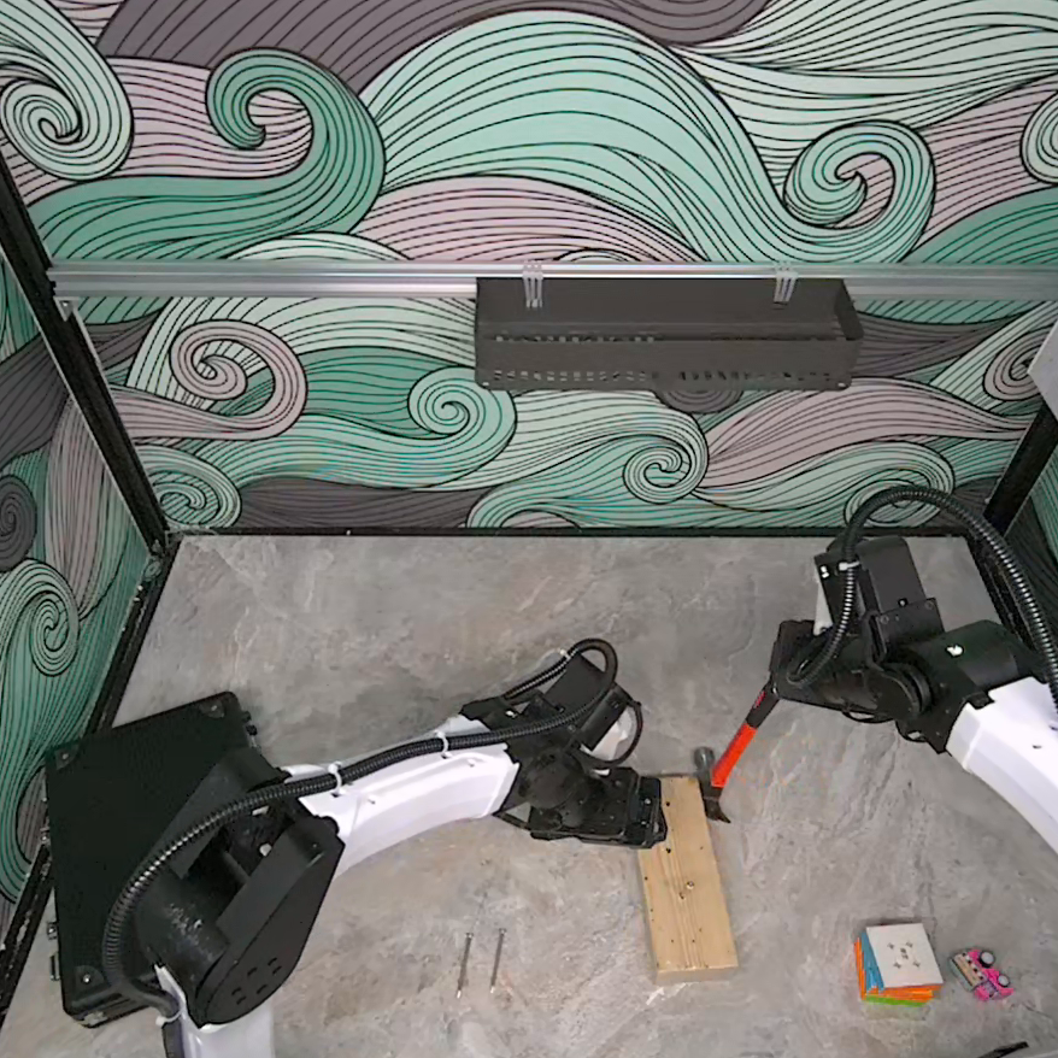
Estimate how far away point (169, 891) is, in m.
0.493
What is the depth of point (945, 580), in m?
1.173
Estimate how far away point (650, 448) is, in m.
1.181
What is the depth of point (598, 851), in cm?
93.1
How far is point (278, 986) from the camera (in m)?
0.510
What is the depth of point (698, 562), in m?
1.205
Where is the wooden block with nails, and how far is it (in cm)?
(692, 928), 84.2 cm
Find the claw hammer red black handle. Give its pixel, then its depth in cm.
(715, 774), 94.1 cm
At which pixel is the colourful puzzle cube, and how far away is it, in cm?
(893, 965), 80.3 cm
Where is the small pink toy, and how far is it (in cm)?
(976, 967), 82.9 cm
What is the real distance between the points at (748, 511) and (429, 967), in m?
0.749
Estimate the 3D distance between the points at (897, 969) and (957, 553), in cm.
63.7
